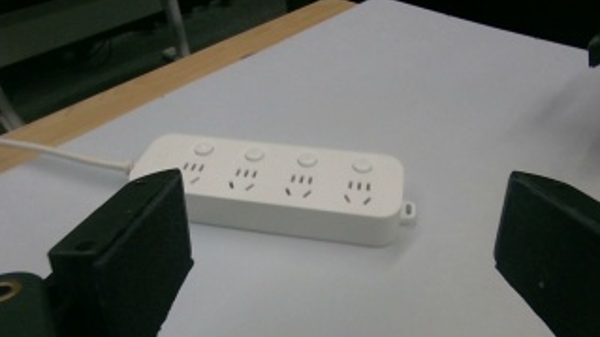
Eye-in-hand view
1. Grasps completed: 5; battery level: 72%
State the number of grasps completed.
5 grasps
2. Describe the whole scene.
A white power strip with four sockets and four round buttons lies on a pale surface, with its cord running off to the left. Dark gripper jaws show on both sides of the view. A wooden edge runs along the upper left, with a dim area beyond it.
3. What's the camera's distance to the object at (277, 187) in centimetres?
About 29.7 cm
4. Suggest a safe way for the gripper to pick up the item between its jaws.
Grip the power strip across its narrow sides, keeping clear of the cord and the switches on top.
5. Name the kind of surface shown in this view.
A white tabletop with a wooden edge
